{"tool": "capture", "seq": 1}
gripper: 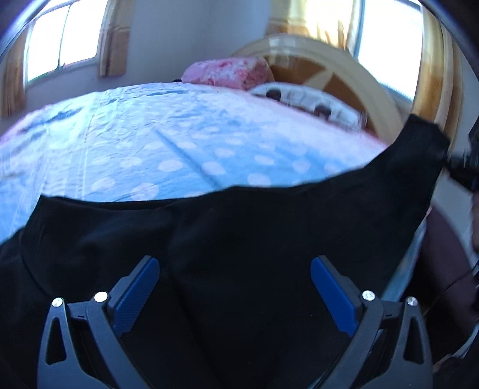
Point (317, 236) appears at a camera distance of 6 inches.
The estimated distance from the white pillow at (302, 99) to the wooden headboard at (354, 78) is 17 inches.
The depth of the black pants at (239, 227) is 6 inches.
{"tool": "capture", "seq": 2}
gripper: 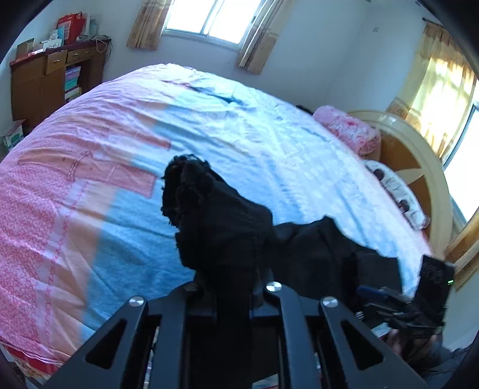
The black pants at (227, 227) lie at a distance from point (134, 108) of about 15 inches.
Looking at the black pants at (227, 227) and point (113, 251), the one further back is point (113, 251).
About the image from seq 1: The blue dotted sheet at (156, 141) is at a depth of 11 inches.
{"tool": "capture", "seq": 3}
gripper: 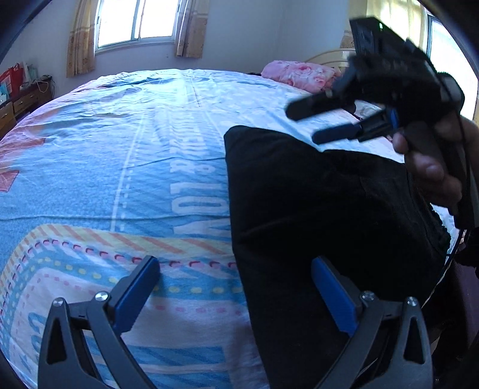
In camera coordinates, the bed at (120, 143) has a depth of 8 inches.
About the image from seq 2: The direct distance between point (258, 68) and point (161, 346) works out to 91 inches.
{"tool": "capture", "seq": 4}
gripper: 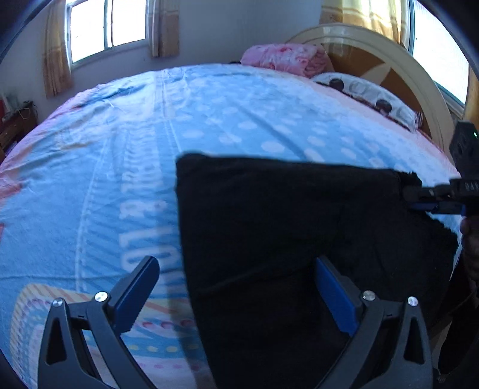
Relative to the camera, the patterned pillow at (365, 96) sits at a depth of 23 inches.
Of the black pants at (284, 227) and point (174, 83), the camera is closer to the black pants at (284, 227).
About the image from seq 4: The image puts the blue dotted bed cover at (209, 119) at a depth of 11 inches.
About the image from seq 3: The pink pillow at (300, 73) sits 38 inches from the camera.
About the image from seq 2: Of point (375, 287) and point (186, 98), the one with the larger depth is point (186, 98).
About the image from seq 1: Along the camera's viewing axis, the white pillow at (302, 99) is 29 inches out.
